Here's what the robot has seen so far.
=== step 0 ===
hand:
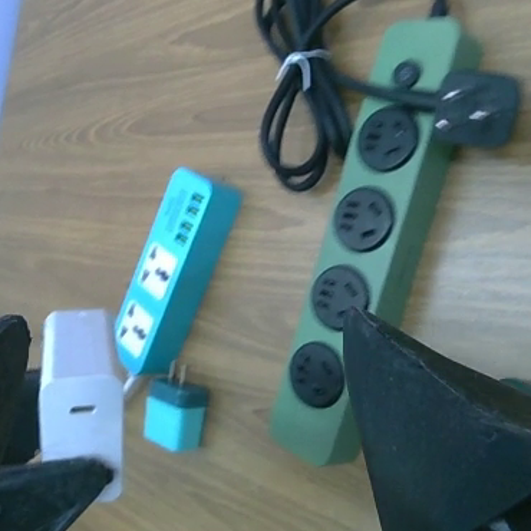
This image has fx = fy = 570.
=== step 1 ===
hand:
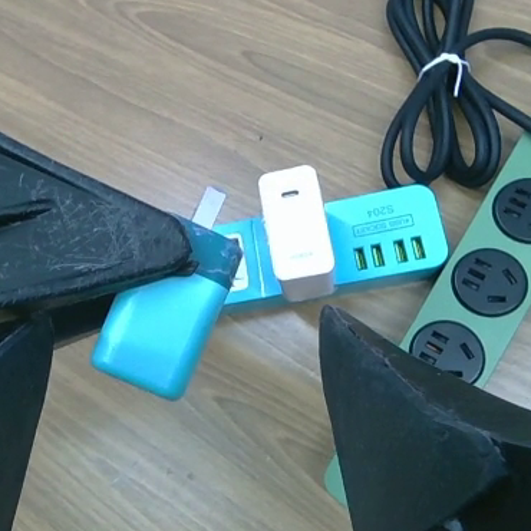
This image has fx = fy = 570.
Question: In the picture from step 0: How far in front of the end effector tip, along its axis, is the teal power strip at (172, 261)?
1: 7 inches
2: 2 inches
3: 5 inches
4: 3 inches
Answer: 1: 7 inches

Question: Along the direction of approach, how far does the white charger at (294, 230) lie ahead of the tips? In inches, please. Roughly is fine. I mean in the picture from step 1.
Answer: 4 inches.

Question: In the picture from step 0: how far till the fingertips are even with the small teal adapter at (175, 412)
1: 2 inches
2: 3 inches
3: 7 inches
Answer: 2: 3 inches

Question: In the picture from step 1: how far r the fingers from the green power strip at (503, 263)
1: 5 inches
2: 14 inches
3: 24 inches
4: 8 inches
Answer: 4: 8 inches

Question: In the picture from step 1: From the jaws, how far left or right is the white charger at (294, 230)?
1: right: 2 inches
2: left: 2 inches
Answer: 1: right: 2 inches

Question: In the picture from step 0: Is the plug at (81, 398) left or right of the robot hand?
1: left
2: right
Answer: 1: left

